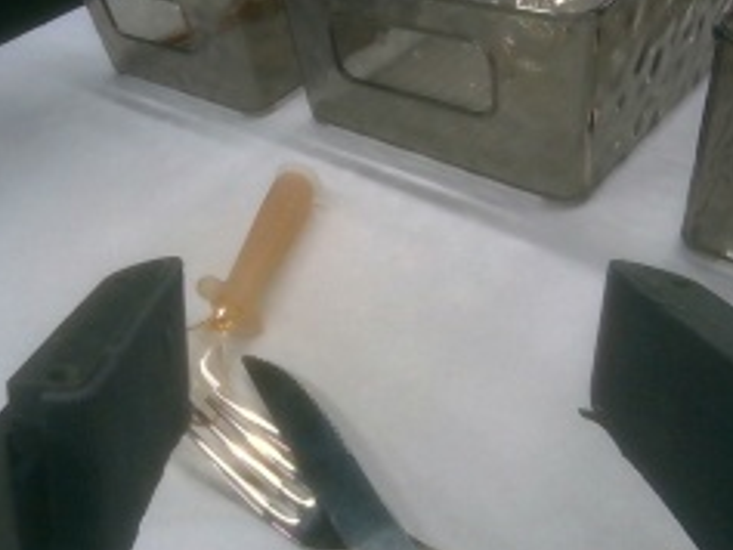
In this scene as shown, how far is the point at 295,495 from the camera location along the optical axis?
0.191 m

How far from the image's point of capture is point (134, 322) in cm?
7.8

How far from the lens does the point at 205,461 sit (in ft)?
0.670

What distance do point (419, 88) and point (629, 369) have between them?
20.7 cm

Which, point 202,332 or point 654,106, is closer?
point 202,332

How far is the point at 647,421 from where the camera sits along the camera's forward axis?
0.092m

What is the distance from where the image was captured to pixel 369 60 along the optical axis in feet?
0.932

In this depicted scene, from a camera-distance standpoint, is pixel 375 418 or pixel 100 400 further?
pixel 375 418

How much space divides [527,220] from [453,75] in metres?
0.066

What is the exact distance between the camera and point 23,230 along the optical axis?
12.32 inches

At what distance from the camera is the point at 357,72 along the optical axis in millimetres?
293

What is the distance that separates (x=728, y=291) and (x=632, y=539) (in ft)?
0.303

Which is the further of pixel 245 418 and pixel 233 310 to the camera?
pixel 233 310

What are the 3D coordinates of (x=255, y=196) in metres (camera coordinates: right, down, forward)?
(-0.051, -0.036, 0.302)

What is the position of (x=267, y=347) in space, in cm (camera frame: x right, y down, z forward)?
(-3.5, 2.5, 23.5)

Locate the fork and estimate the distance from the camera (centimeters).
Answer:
(255, 480), 19.7 centimeters

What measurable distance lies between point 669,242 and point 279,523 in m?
0.161

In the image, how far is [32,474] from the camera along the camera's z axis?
0.214 feet
